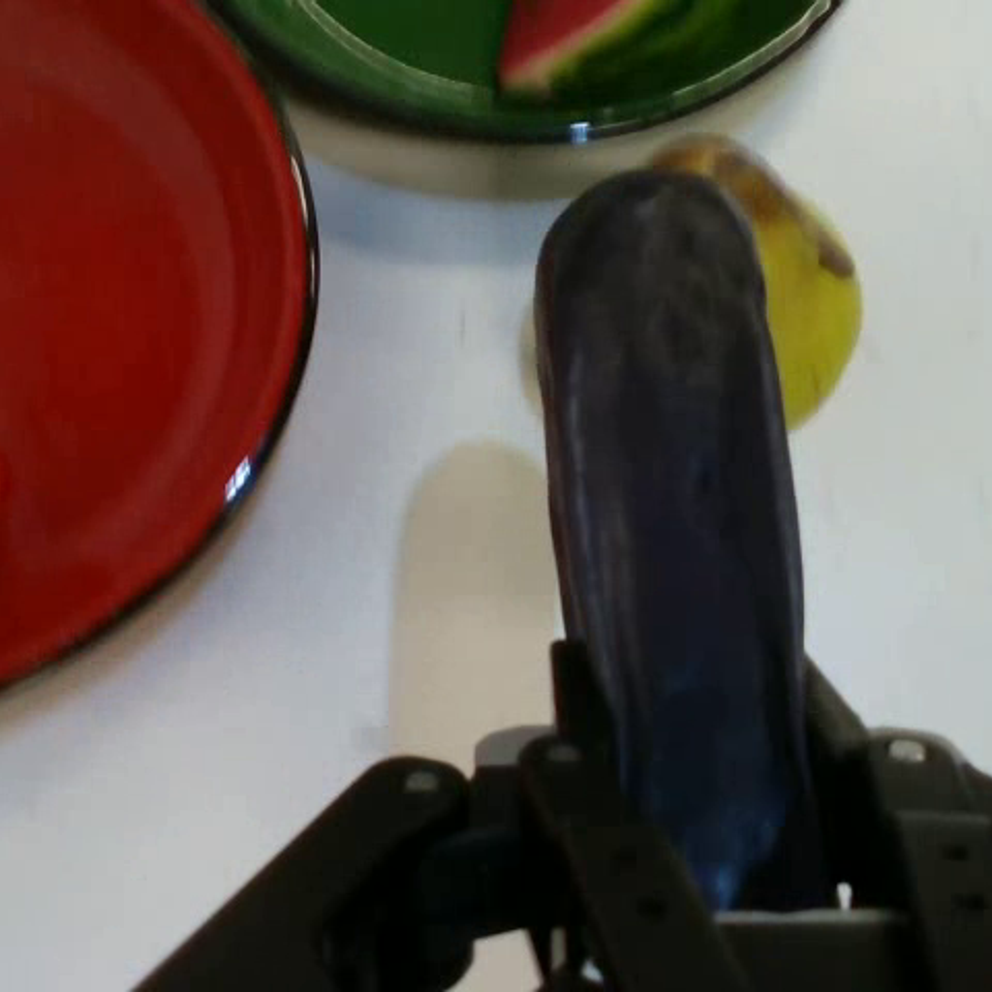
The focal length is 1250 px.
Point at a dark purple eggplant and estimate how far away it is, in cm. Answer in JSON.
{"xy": [668, 455], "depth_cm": 16.7}
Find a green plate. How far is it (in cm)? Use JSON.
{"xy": [401, 60], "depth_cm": 37.9}
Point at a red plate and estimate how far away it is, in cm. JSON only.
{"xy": [52, 228], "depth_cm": 36.0}
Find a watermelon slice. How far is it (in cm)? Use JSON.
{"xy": [559, 40], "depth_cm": 36.1}
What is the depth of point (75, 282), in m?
0.356
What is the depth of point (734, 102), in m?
0.385
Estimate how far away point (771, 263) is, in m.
0.279
